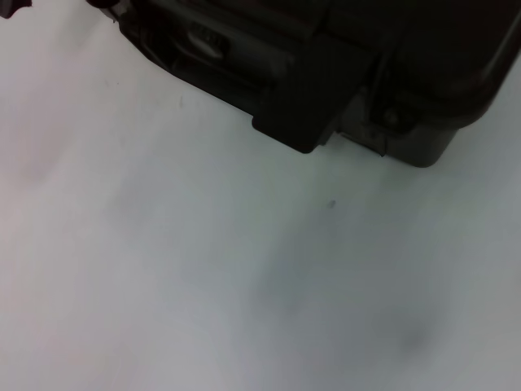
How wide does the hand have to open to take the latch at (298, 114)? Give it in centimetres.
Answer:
2.5 cm
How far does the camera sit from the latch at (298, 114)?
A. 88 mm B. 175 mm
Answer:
B
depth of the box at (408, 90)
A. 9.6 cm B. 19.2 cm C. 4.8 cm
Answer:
B
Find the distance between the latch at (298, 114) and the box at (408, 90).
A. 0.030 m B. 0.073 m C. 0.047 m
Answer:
C
